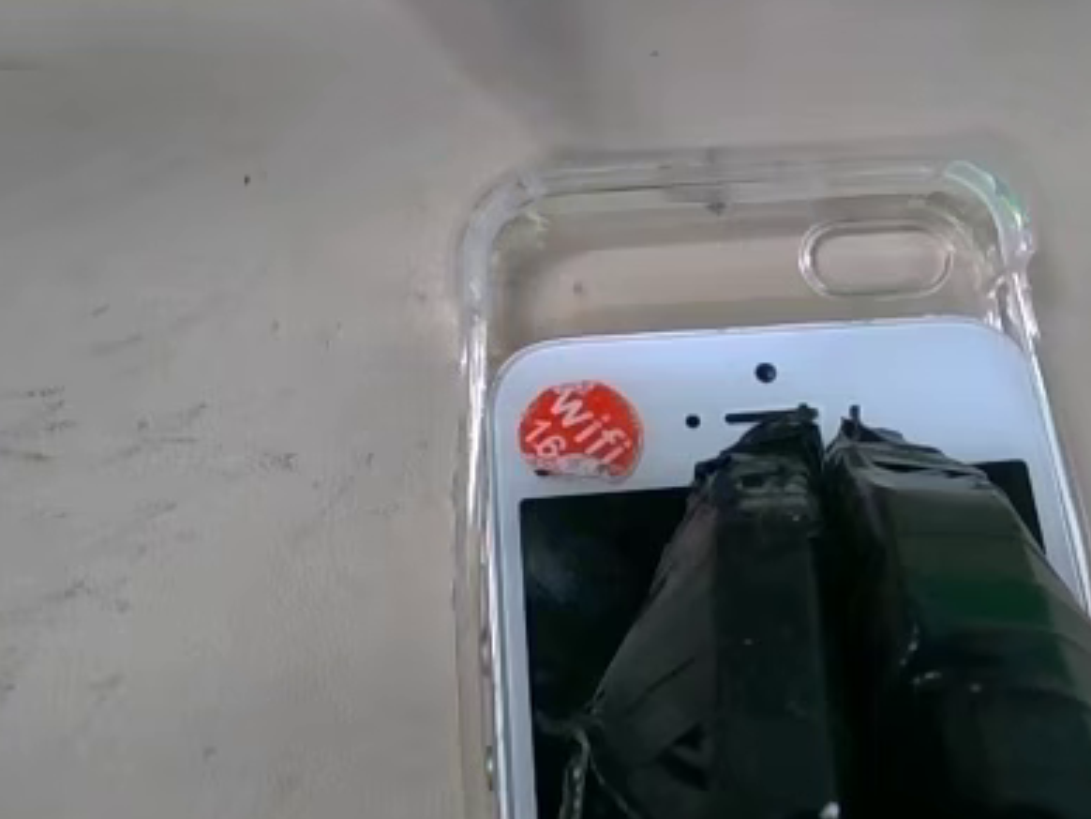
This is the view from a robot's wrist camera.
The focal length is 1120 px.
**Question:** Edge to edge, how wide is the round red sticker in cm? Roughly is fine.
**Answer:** Just about 1cm.

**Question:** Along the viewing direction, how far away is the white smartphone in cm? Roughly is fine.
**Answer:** I'd estimate 11cm.

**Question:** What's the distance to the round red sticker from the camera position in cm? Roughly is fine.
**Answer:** About 10cm.

